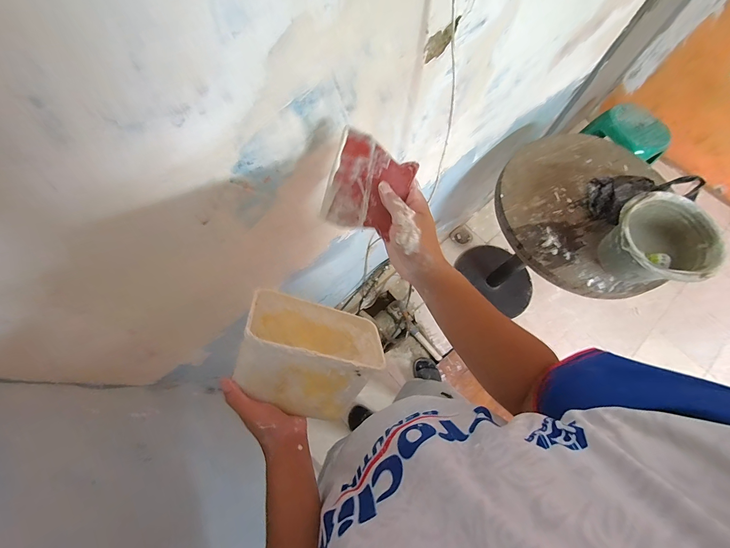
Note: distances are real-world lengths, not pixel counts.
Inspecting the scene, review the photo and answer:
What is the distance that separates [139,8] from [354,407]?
57.83 inches

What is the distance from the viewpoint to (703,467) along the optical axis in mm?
181

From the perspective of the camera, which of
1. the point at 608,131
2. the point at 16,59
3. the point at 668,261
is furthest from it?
the point at 608,131

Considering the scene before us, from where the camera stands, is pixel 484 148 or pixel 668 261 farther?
pixel 484 148

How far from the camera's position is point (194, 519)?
517 mm

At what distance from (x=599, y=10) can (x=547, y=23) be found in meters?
0.341

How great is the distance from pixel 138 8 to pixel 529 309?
1875 millimetres

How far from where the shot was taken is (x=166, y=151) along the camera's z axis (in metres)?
0.303

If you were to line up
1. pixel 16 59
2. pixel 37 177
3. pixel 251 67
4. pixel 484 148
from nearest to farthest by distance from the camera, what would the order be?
pixel 16 59, pixel 37 177, pixel 251 67, pixel 484 148

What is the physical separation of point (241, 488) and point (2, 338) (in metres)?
0.517

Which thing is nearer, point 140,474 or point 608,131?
point 140,474

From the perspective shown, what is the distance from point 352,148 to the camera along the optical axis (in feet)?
1.295

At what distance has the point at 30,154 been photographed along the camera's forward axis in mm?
235

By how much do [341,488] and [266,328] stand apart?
236mm

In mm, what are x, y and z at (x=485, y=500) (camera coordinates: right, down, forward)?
(82, 155, 211)

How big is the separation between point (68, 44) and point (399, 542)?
41.7cm

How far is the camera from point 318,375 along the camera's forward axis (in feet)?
1.387

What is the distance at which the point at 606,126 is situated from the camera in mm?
1648

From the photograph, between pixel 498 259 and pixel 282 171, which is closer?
pixel 282 171

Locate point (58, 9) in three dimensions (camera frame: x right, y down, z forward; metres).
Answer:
(-0.192, -0.166, 0.194)

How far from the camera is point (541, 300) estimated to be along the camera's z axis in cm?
170.4

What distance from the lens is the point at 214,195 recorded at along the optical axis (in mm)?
388

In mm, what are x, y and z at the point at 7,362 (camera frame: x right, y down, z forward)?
(-409, 102, 354)
